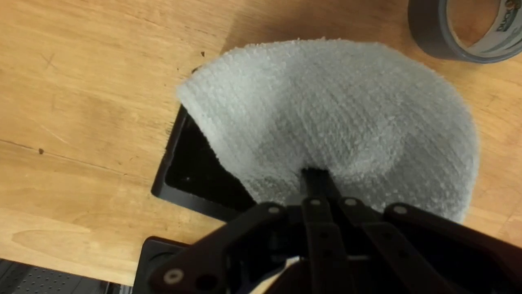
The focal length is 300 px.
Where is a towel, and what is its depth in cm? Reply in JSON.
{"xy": [332, 105], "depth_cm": 15.6}
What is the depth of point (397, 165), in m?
0.15
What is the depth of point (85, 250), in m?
0.35
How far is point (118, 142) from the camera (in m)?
0.30
